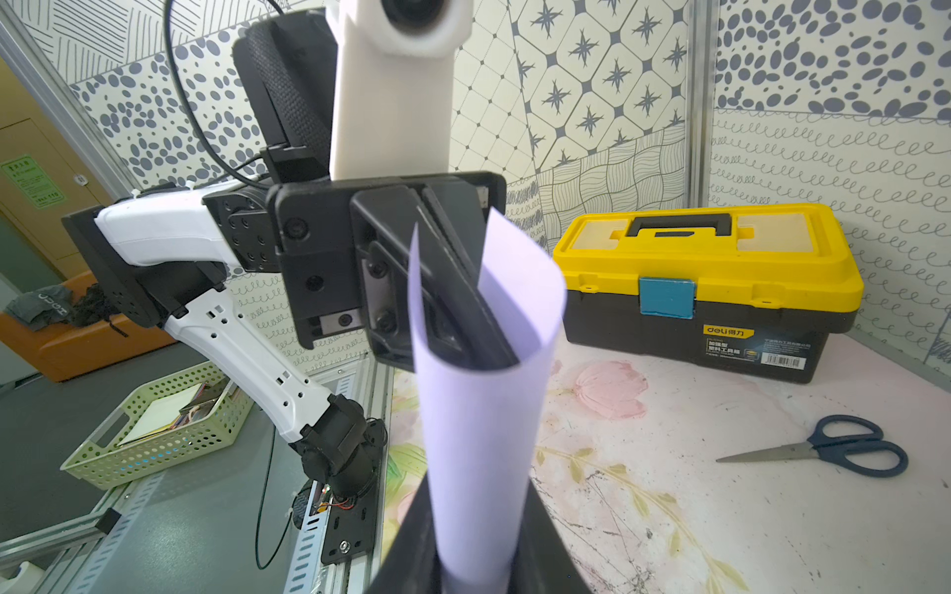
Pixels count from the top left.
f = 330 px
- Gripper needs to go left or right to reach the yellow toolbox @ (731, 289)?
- Right.
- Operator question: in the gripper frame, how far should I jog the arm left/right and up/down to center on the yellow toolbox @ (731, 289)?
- 315 mm to the right; 93 mm down.
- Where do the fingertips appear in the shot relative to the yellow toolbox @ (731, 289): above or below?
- Below.
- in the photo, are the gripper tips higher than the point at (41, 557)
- Yes.
